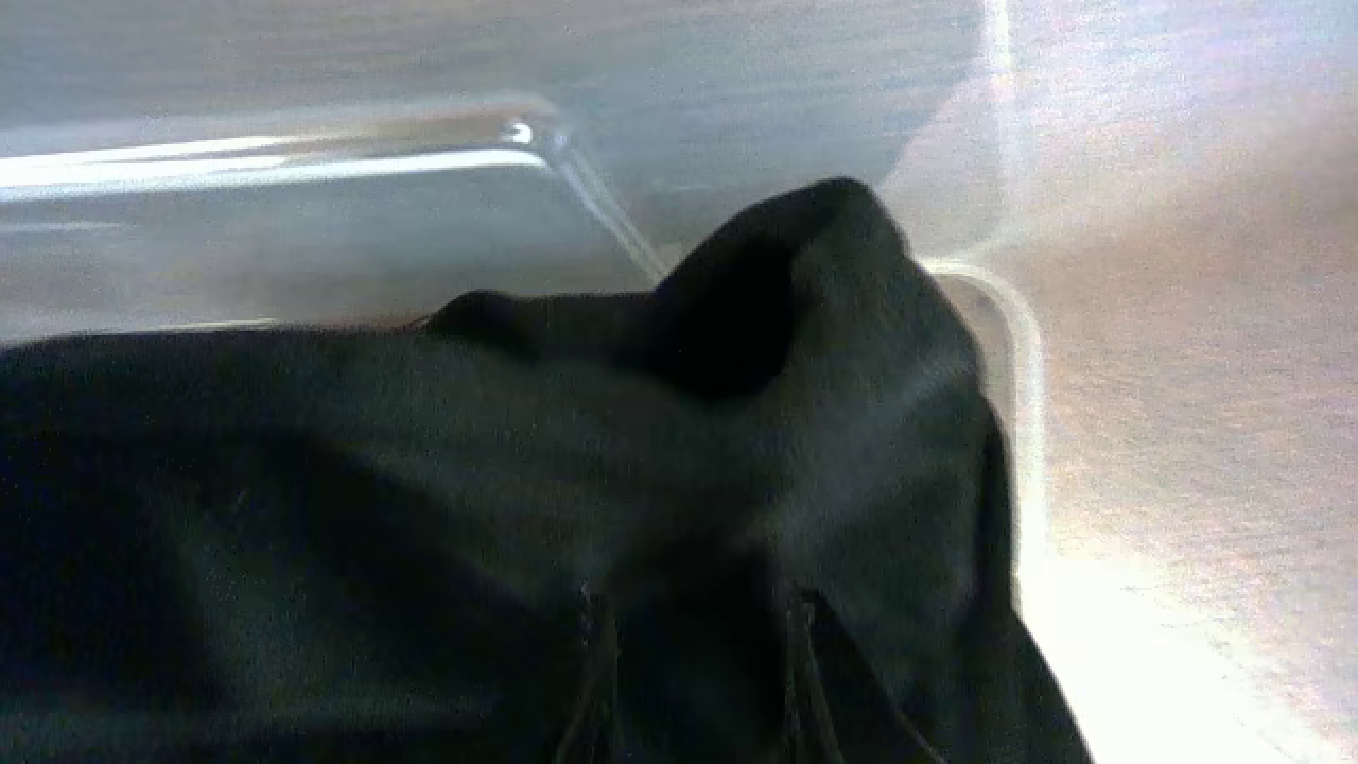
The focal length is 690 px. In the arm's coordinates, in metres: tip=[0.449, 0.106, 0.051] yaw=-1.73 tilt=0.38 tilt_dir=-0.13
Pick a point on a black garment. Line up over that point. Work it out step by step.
Black garment: at (563, 529)
Where the gripper would land: (674, 549)
Offset right in the picture ≈ -0.023 m
Offset up in the picture ≈ 0.003 m
Picture right, in the arm's axes = (cos(yaw), sin(yaw)) = (cos(-1.73), sin(-1.73)) = (-0.159, -0.987)
Picture up, in the arm's axes = (-sin(yaw), cos(yaw)) = (0.987, -0.159)
Move = offset right · picture right + offset up · picture up = -0.023 · (-0.159, -0.987) + 0.003 · (0.987, -0.159) = (0.007, 0.022) m
Goal = tip + move = (0.449, 0.106) + (0.007, 0.022) = (0.456, 0.128) m
Length of the move = √(0.007² + 0.022²) = 0.023 m
Lined up already (within 0.02 m)? 0.023 ≥ 0.02, so no
